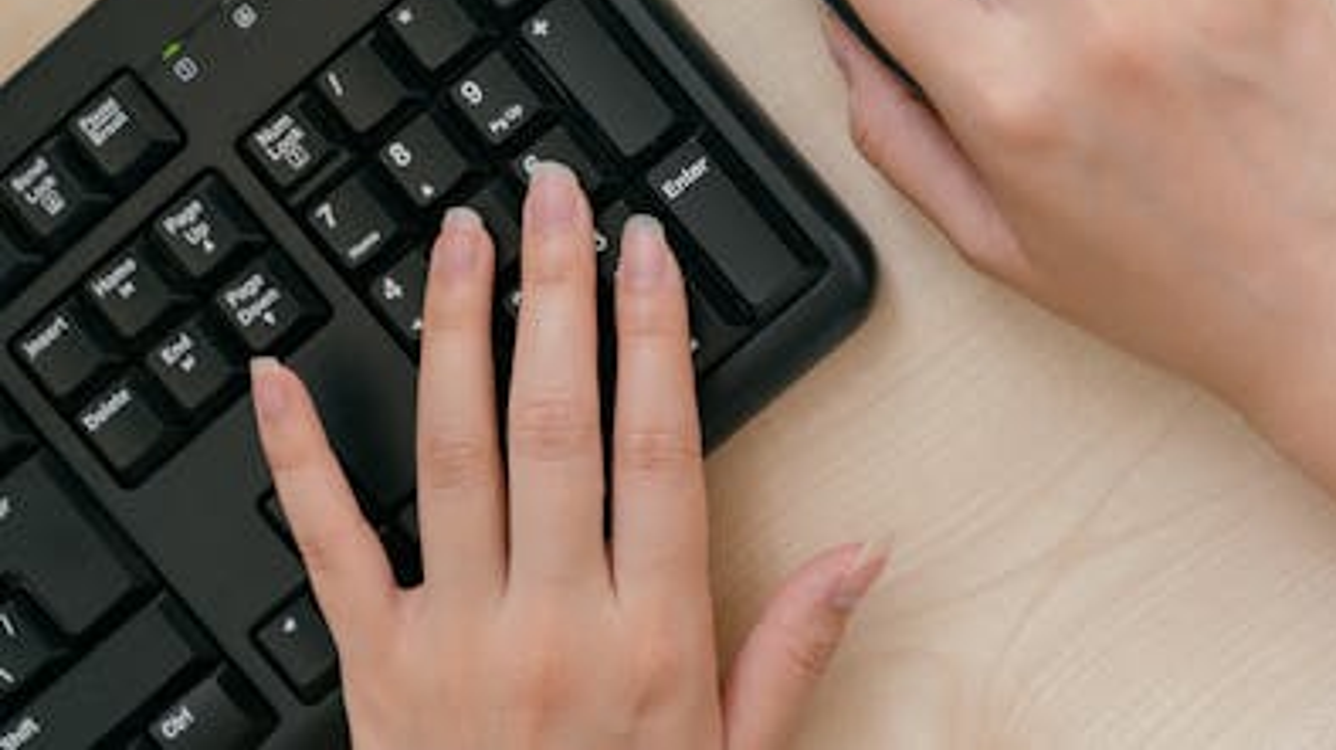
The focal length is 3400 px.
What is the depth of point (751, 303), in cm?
69.1
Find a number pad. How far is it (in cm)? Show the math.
Position in the image: (493, 130)
Opposite edges: (296, 89), (805, 266)
Apparent span = √((805 - 296)² + (266 - 89)²) = 539 px
Physical span ≈ 10.9 cm
Depth = focal length · physical span / apparent span = 3400 · 10.9 / 539 = 68.8 cm
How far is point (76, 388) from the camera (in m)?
0.692
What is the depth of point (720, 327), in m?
0.692
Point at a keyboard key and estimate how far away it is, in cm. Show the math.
Position in the image: (598, 72)
Opposite edges: (544, 5), (652, 144)
Apparent span = √((652 - 544)² + (144 - 5)²) = 176 px
Physical span ≈ 3.6 cm
Depth = focal length · physical span / apparent span = 3400 · 3.6 / 176 = 69.5 cm
